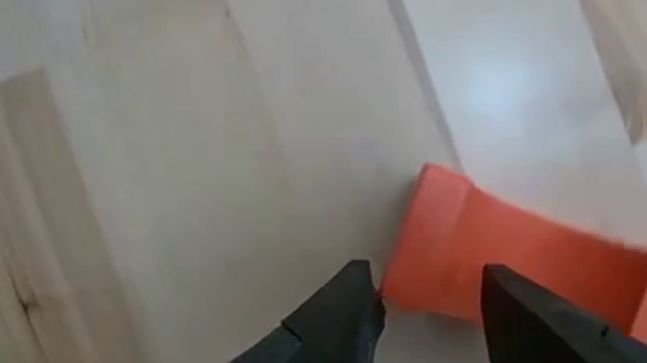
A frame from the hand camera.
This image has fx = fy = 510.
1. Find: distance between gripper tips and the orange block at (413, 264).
0.006 m
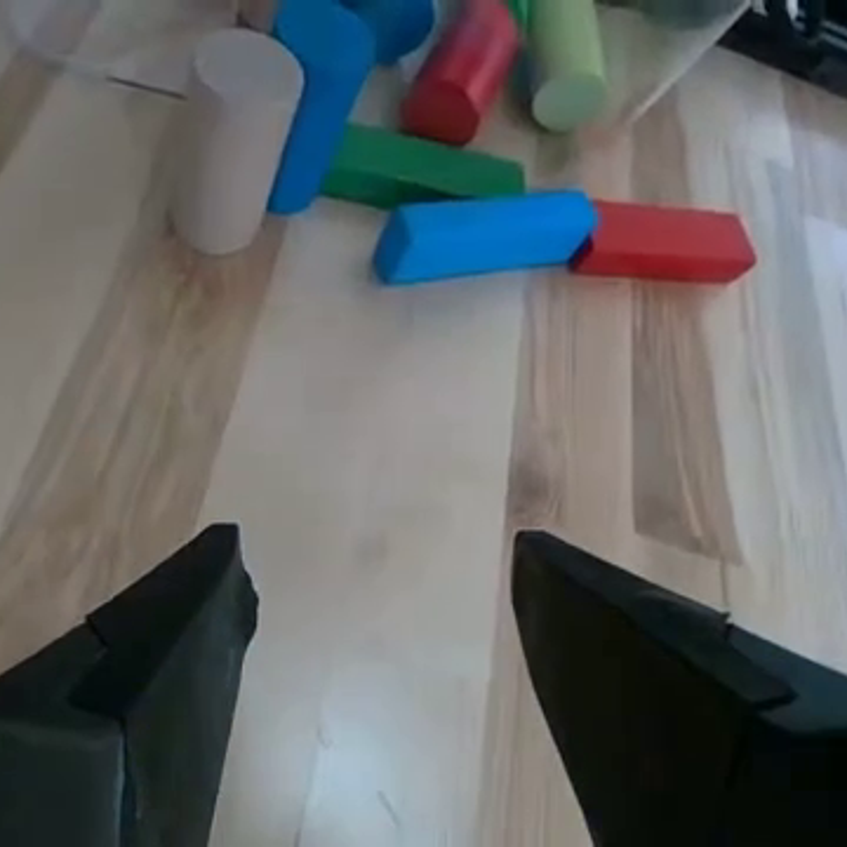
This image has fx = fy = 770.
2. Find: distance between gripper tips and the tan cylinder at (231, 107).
0.137 m
